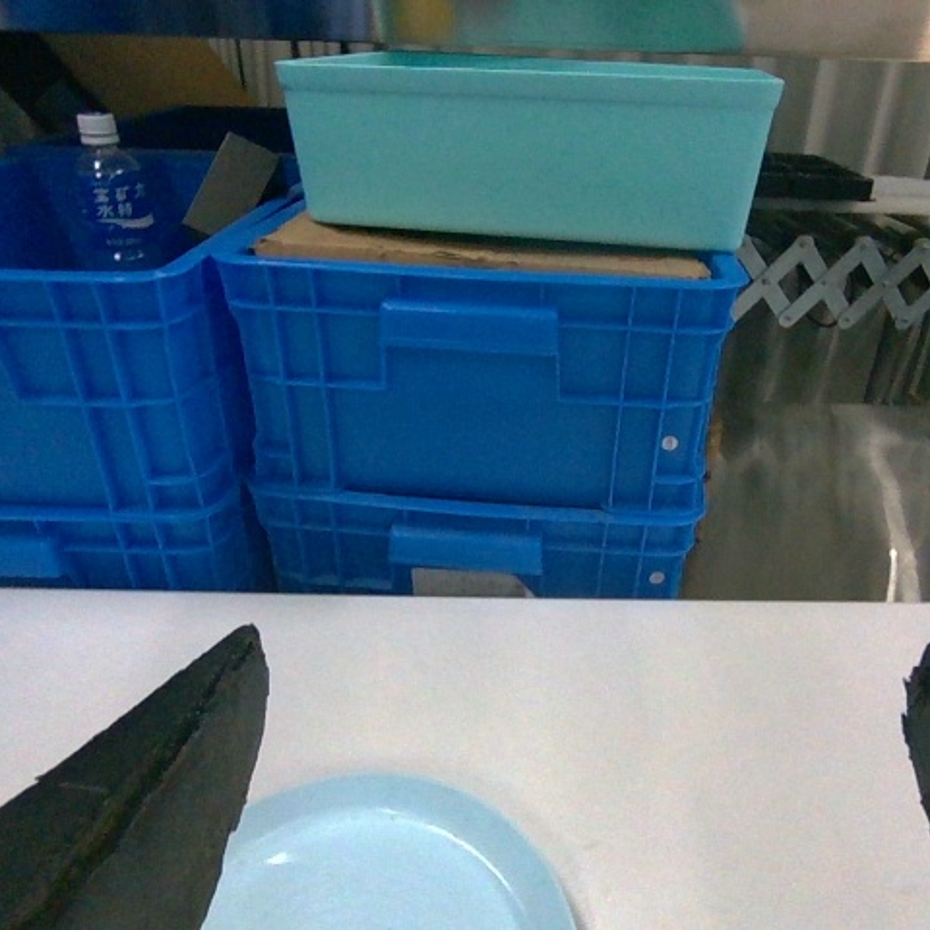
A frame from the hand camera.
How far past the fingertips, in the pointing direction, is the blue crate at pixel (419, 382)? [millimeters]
Approx. 370 mm
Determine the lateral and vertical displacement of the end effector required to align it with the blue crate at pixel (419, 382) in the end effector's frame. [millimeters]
75 mm to the left and 120 mm down
